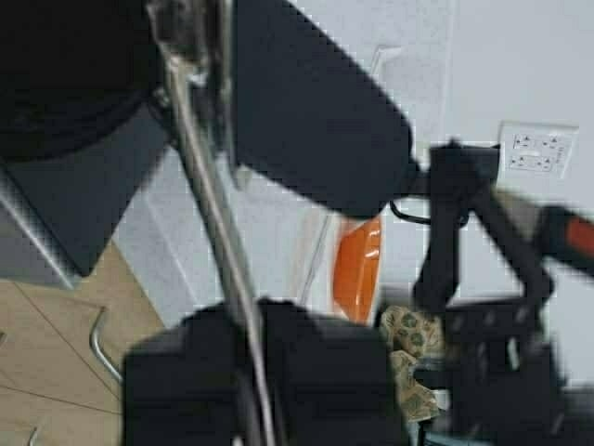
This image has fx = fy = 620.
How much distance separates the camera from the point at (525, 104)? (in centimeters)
I'd say 113.2 centimeters.
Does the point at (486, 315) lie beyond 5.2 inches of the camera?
Yep
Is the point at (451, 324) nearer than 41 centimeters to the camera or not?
Yep
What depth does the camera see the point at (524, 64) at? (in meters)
It's roughly 1.078 meters from the lens.
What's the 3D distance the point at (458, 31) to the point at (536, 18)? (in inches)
Approximately 5.0 inches.
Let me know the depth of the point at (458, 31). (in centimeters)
The point at (458, 31) sits about 105.9 centimeters away.
